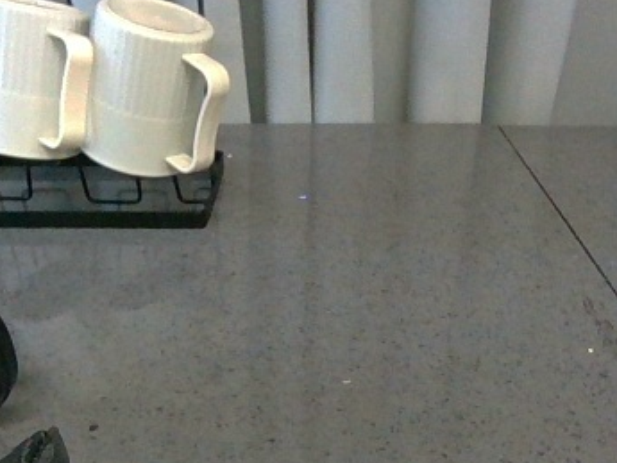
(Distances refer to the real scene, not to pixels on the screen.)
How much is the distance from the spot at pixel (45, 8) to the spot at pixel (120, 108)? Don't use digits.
Eight centimetres
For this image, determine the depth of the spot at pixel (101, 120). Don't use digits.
Forty-seven centimetres
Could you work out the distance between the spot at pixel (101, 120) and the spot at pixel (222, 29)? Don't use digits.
Twenty-nine centimetres
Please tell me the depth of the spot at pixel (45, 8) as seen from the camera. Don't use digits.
Forty-seven centimetres
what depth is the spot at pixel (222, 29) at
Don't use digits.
Seventy-two centimetres
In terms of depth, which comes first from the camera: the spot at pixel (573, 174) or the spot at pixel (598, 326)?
The spot at pixel (598, 326)
